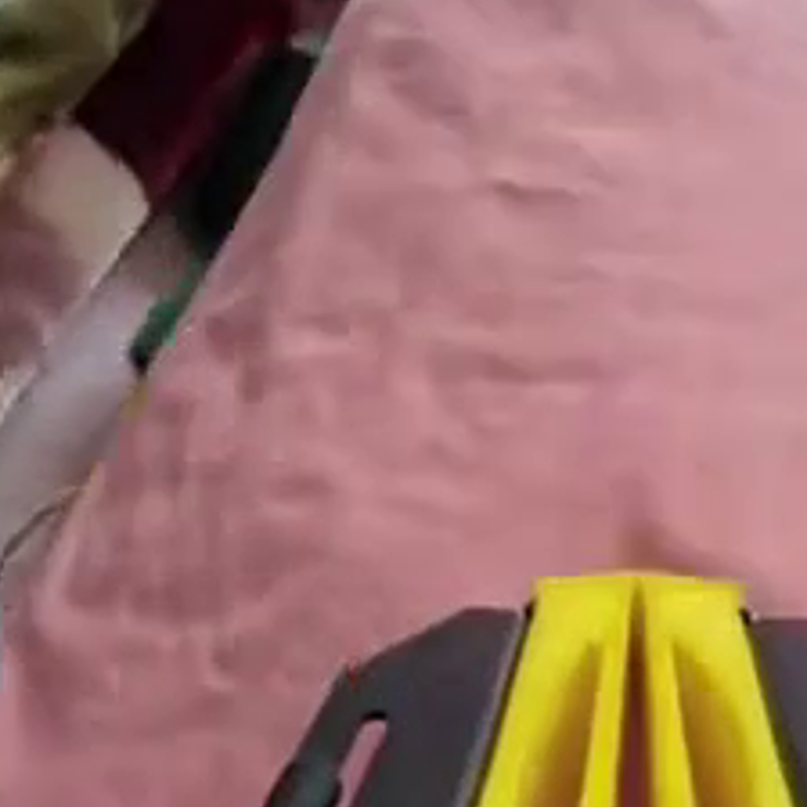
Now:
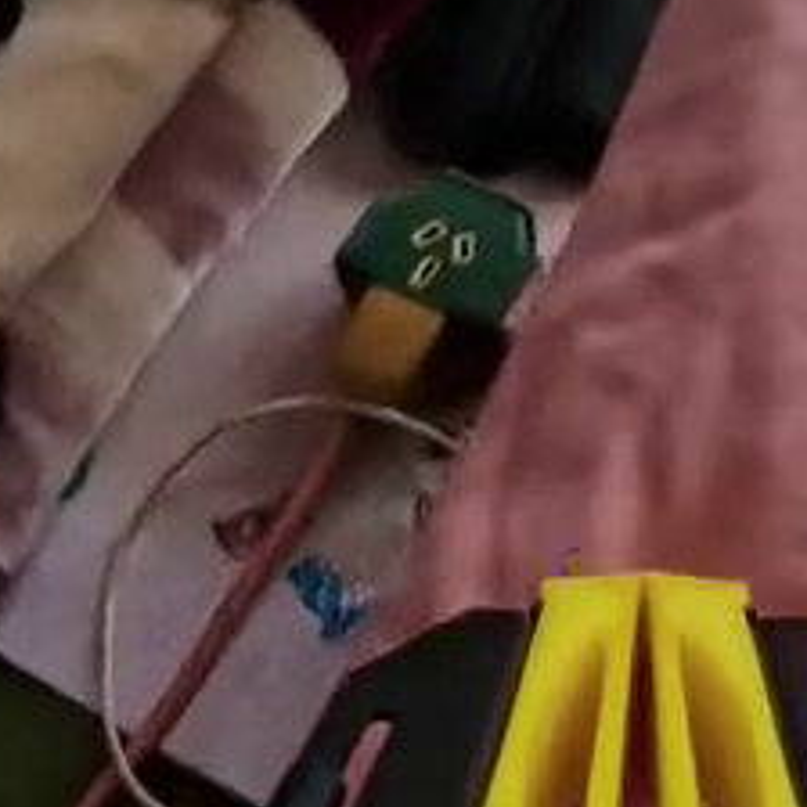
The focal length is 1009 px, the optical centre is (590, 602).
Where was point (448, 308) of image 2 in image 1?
hidden
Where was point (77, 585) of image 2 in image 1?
out of view
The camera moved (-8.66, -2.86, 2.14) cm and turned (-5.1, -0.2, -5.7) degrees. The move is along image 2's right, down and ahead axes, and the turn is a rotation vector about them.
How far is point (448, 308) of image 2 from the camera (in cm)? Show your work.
Match in image 1: hidden, so can't triangulate
Depth: about 36.5 cm
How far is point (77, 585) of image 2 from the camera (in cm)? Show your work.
Match in image 1: out of view, so can't triangulate
Depth: about 36.3 cm
